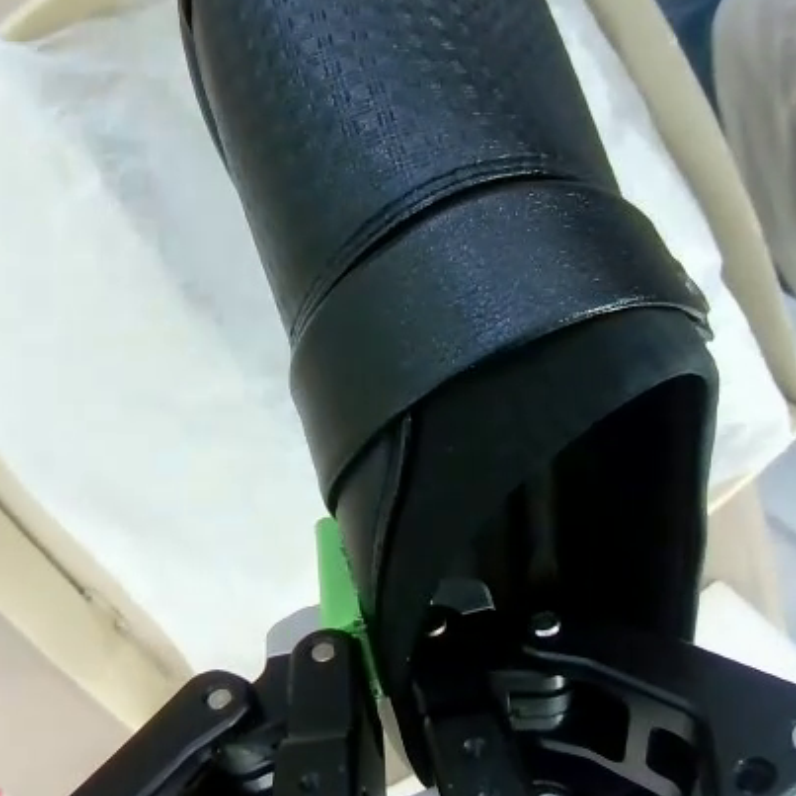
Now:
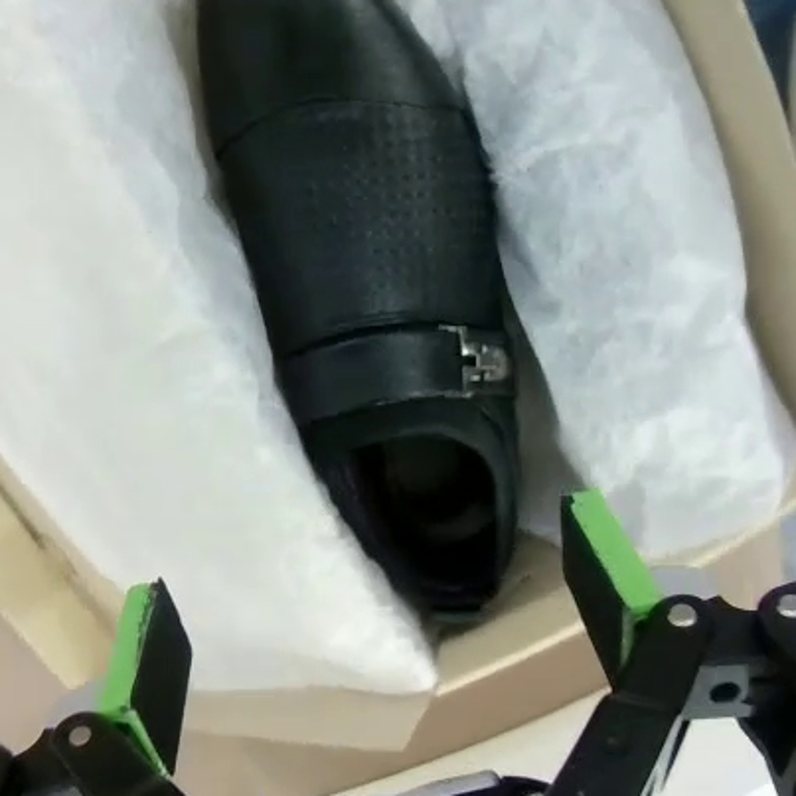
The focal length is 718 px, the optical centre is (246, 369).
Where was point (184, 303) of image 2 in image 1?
[228, 366]
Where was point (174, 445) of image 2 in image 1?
[223, 490]
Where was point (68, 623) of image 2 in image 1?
[117, 667]
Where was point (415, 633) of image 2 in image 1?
hidden
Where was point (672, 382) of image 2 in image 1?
hidden
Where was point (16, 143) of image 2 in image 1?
[54, 237]
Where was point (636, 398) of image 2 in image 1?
hidden
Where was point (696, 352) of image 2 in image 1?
hidden
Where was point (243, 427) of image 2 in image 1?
[290, 467]
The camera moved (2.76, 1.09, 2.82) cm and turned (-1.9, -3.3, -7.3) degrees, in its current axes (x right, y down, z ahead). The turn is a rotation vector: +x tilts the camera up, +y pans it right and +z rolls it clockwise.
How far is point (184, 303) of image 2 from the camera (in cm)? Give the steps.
Same point in image 1: (228, 366)
Lens distortion: small
With the camera's turn undone = (228, 366) rotated by (1.9, 3.3, 7.3) degrees = (271, 343)
Disparity in x = 271 − 184 = 87 px
Pixels from centre = 271 − 246 = 25 px
Depth = (focal length × move right − pixels from centre × move ahead) ÷ disparity = (718 × 2.76 − 25 × 2.82) ÷ 87 = (1981.68 − 70.5) ÷ 87 = 1911.18 ÷ 87 = 22.0 cm
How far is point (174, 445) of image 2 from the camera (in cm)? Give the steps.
Same point in image 1: (223, 490)
Lens distortion: small
With the camera's turn undone = (223, 490) rotated by (1.9, 3.3, 7.3) degrees = (251, 464)
Disparity in x = 251 − 174 = 77 px
Pixels from centre = 251 − 246 = 5 px
Depth = (focal length × move right − pixels from centre × move ahead) ÷ disparity = (718 × 2.76 − 5 × 2.82) ÷ 77 = (1981.68 − 14.1) ÷ 77 = 1967.58 ÷ 77 = 25.6 cm
